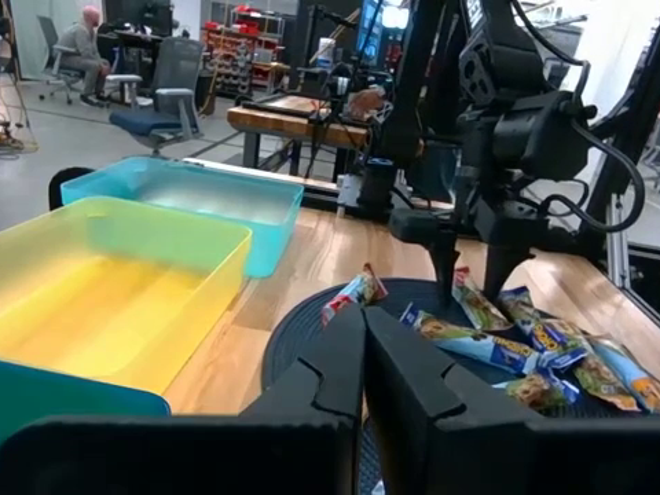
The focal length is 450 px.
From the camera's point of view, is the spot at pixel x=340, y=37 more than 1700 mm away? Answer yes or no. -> yes
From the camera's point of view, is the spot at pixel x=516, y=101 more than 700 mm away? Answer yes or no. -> no
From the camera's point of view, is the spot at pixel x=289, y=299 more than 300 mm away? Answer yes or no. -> yes
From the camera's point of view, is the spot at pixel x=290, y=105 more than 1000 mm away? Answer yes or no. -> yes
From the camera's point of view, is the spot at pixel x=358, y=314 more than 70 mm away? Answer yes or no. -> yes
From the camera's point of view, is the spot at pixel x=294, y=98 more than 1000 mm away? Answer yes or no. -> yes
